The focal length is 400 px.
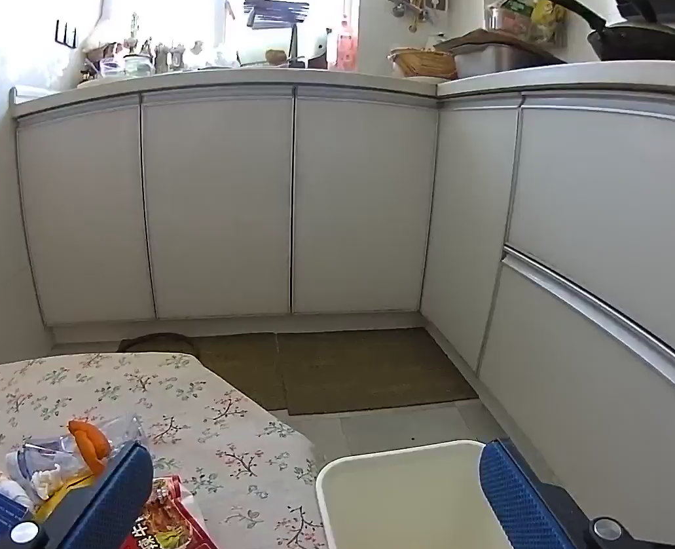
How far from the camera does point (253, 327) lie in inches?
46.68

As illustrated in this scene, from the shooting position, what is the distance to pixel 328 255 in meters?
1.13

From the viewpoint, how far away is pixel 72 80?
1.13 m

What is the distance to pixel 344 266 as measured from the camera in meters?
1.15

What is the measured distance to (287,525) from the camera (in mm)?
318

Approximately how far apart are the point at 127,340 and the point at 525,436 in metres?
1.12

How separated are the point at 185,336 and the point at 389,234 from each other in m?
0.68

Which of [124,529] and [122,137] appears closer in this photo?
[124,529]

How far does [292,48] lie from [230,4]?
45.6 centimetres

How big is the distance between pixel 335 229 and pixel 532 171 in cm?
56.9

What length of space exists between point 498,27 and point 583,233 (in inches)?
39.19

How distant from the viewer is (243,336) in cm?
118.3

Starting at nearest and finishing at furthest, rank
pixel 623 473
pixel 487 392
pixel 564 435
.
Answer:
pixel 623 473 < pixel 564 435 < pixel 487 392

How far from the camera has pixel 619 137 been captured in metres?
0.46

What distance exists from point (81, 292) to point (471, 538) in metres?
1.14

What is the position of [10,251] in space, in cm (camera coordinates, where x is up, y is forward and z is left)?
(10.2, 83.5, 88.3)

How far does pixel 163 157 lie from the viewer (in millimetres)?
949

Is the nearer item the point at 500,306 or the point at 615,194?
the point at 615,194

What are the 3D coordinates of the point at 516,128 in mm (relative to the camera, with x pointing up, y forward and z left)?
(304, 720, -357)

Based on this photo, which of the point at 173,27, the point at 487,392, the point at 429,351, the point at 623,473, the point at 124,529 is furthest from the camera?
the point at 173,27

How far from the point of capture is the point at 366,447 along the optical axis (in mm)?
777

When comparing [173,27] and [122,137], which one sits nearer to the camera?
[122,137]

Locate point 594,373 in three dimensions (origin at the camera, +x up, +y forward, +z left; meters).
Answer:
(-0.138, 0.522, -0.402)
